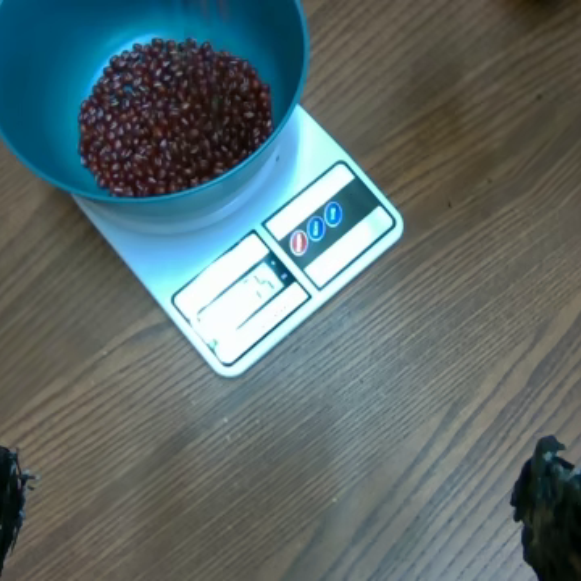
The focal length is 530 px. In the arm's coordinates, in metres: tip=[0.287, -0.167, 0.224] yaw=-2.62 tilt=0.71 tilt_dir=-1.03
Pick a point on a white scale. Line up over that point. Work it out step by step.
White scale: pixel (239, 275)
Spot straight below the gripper: (281, 442)
Error right in the picture ≈ -0.026 m
Error up in the picture ≈ 0.100 m
Picture right, in the arm's axes = (cos(yaw), sin(yaw)) = (cos(-2.62), sin(-2.62)) = (-0.867, -0.498)
Picture up, in the arm's axes = (-sin(yaw), cos(yaw)) = (0.498, -0.867)
Move = error right × picture right + error up × picture up = -0.026 × (-0.867, -0.498) + 0.100 × (0.498, -0.867) = (0.072, -0.074) m
New position = tip + move = (0.287, -0.167) + (0.072, -0.074) = (0.359, -0.241) m
Distance to move = √(0.072² + (-0.074)²) = 0.103 m
Lined up already (within 0.02 m)? 0.103 ≥ 0.02, so no
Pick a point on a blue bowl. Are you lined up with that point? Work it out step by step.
Blue bowl: pixel (54, 39)
Spot straight below the gripper: (281, 442)
Error right in the picture ≈ -0.134 m
Error up in the picture ≈ 0.228 m
Picture right, in the arm's axes = (cos(yaw), sin(yaw)) = (cos(-2.62), sin(-2.62)) = (-0.867, -0.498)
Picture up, in the arm's axes = (-sin(yaw), cos(yaw)) = (0.498, -0.867)
Move = error right × picture right + error up × picture up = -0.134 × (-0.867, -0.498) + 0.228 × (0.498, -0.867) = (0.230, -0.131) m
New position = tip + move = (0.287, -0.167) + (0.230, -0.131) = (0.517, -0.298) m
Distance to move = √(0.230² + (-0.131)²) = 0.265 m
Lined up (within 0.02 m)? 0.265 ≥ 0.02, so no
